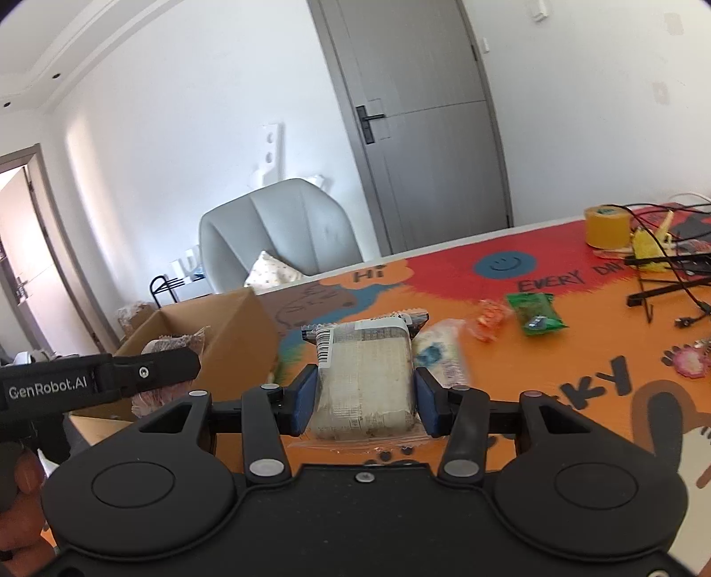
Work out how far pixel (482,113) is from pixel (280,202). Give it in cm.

140.0

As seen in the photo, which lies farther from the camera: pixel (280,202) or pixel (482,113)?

pixel (482,113)

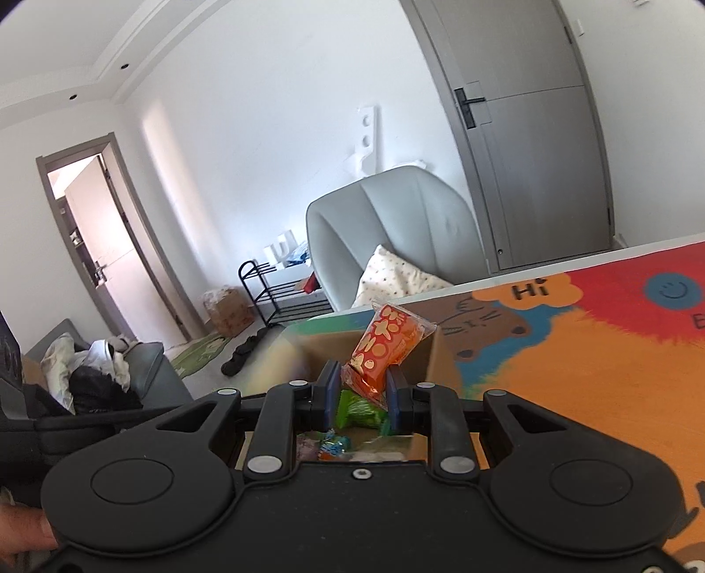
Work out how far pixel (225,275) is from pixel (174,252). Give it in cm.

52.7

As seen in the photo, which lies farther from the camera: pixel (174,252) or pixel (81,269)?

pixel (174,252)

